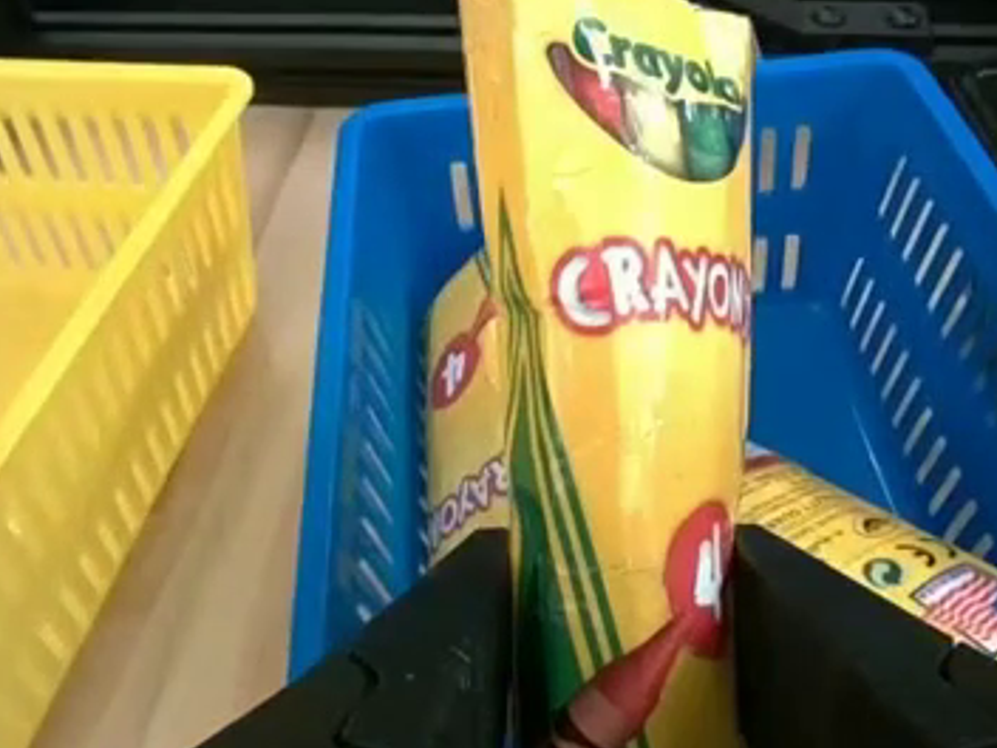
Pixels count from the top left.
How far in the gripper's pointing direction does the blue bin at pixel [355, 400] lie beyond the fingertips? 3.4 cm.
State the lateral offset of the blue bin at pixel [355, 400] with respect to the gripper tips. Just about 3.9 cm left.
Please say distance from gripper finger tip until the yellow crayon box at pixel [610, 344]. roughly 3.7 cm
